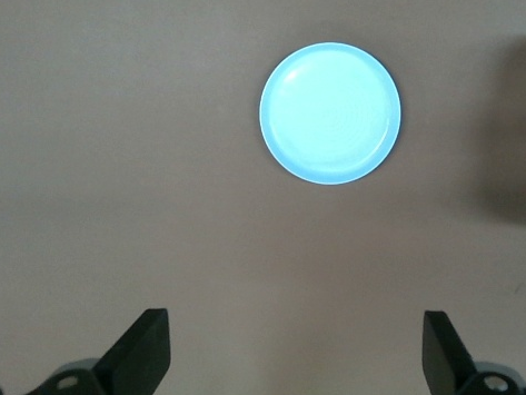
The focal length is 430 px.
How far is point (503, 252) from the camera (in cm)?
61.3
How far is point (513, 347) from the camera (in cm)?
64.4
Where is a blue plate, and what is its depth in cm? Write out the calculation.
Position in the image: (330, 105)
Opposite edges: (329, 42), (329, 184)
Apparent span = 184 - 42 = 142 px
Actual span ≈ 18.5 cm
Distance = focal length · actual span / apparent span = 430 · 18.5 / 142 = 56.0 cm
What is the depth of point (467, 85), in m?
0.567
